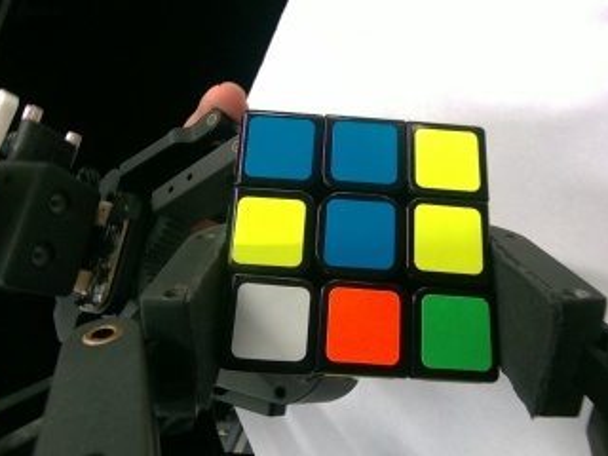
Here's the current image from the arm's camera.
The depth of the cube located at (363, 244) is 0.085 m.
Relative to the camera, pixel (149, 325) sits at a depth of 0.066 m.
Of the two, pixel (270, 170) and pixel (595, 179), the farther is pixel (595, 179).
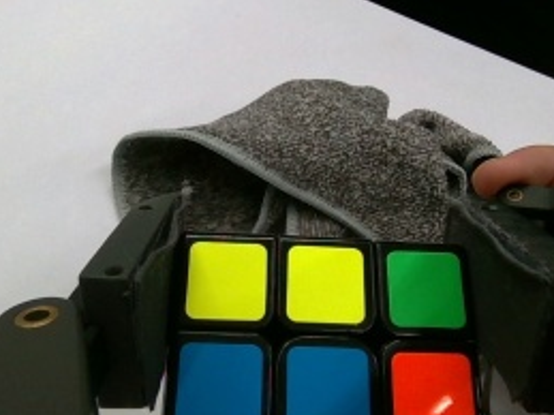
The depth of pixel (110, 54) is 0.325 m.
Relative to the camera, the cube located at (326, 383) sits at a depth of 0.081 m.
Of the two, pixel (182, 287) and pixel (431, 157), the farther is pixel (431, 157).
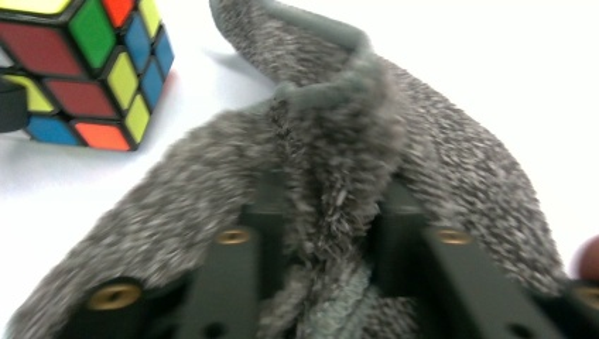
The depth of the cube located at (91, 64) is 0.099 m.
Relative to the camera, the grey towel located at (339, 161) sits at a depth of 0.082 m.
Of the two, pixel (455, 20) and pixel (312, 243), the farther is pixel (455, 20).
